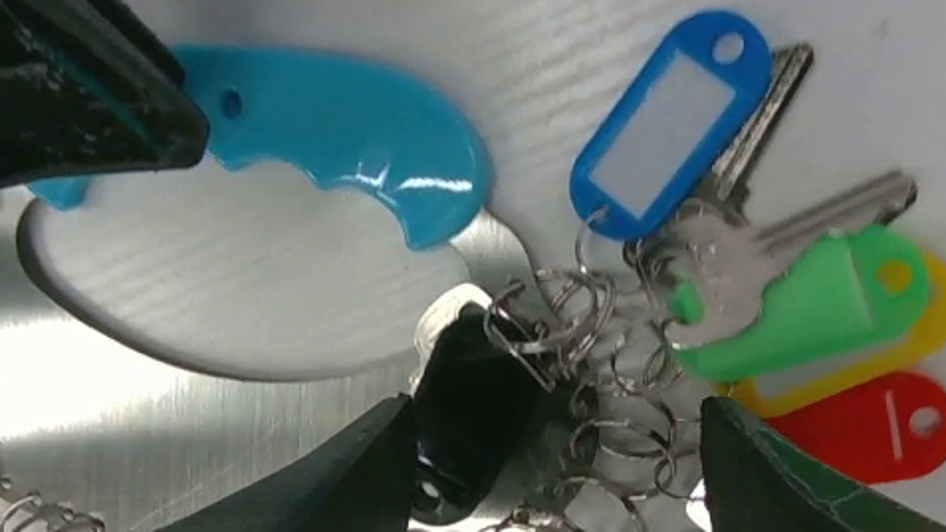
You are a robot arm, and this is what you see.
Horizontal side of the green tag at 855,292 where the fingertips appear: left
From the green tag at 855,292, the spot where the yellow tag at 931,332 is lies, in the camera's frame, 1.5 centimeters to the right, 0.7 centimeters down and 0.3 centimeters forward.
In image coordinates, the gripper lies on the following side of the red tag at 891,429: left.
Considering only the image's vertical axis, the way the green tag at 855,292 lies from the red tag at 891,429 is up.
